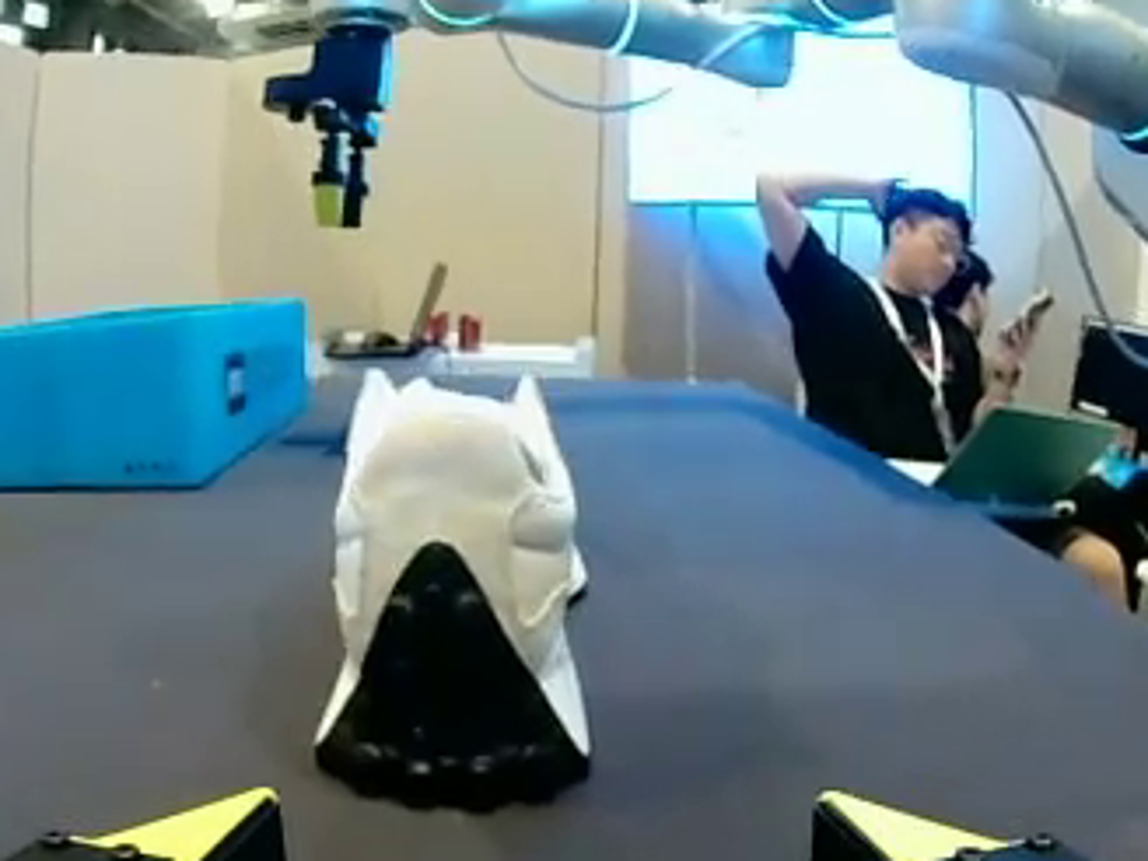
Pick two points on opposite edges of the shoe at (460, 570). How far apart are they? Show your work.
Physical span ≈ 12.6 cm
Endpoints: (450, 798), (468, 392)
Span in the image = √((468 − 450)² + (798 − 392)²) = 406 px
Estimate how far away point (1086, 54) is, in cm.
39.6
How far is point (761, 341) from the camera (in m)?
2.239
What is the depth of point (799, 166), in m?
1.809
